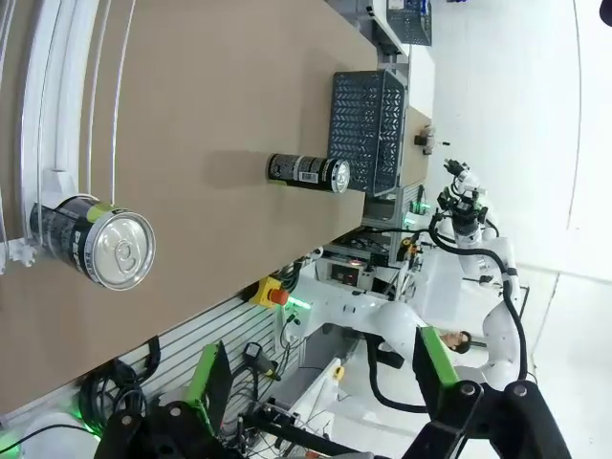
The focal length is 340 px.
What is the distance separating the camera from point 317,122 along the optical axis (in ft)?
2.432

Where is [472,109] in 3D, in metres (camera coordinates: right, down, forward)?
(2.049, -1.775, 3.880)

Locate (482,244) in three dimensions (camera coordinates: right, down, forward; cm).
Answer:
(52.4, -1.0, 98.5)

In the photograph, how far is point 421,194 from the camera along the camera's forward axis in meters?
3.233

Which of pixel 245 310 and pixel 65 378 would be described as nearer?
pixel 65 378

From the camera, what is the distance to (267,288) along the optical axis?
0.850m

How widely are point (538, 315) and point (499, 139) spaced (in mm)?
2351

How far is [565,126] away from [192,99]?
4612 mm

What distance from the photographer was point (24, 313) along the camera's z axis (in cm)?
25.5

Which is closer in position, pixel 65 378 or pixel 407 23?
pixel 65 378

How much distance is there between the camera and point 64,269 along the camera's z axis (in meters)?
0.296

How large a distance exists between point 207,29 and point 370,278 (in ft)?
10.107

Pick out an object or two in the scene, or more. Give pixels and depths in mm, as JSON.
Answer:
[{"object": "dispenser can", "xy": [97, 244], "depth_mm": 191}]

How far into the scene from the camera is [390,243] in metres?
2.771

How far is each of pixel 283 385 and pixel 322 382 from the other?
15.0 cm

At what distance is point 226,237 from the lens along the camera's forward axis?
21.33 inches

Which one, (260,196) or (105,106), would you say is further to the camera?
(260,196)

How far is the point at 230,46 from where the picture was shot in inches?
17.44
